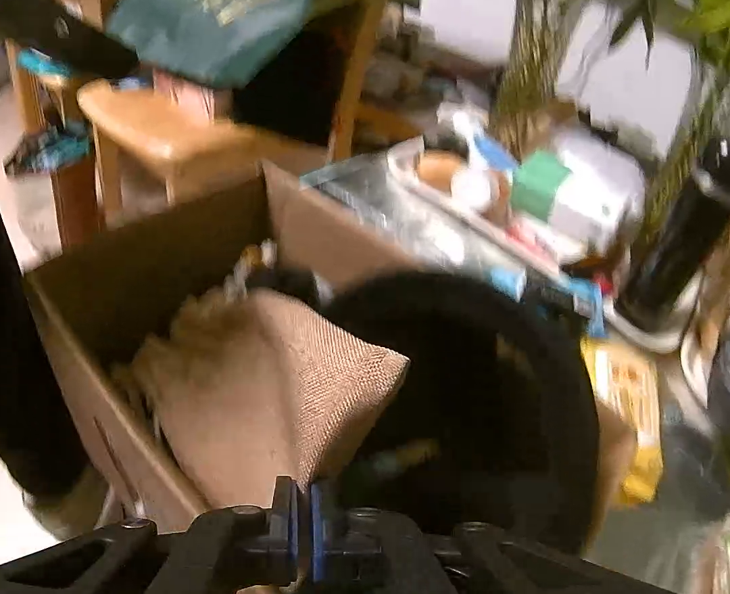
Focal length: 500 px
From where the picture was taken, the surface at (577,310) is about 424mm away.
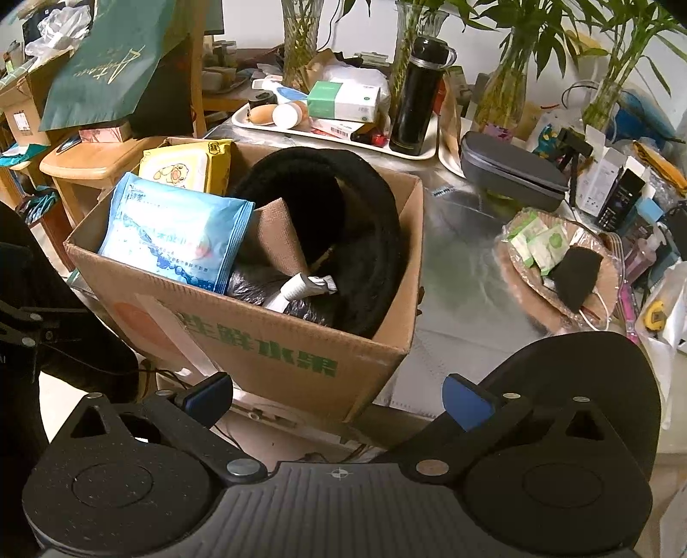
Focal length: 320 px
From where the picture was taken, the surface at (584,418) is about 68mm away.
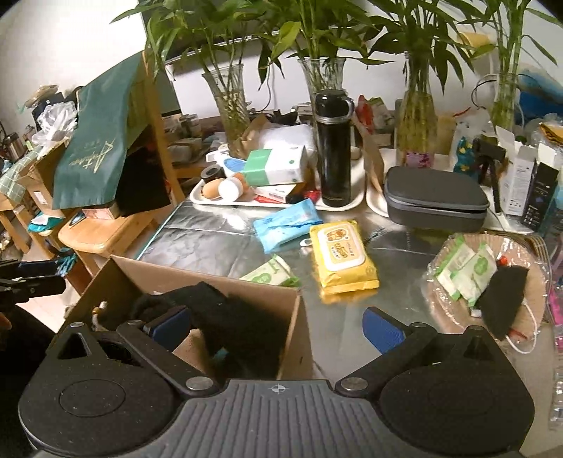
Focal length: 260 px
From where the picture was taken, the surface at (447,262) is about 363mm away.
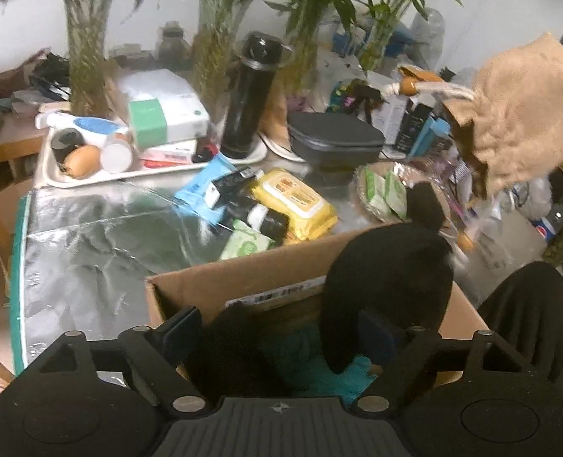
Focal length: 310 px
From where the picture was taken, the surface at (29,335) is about 259mm away.
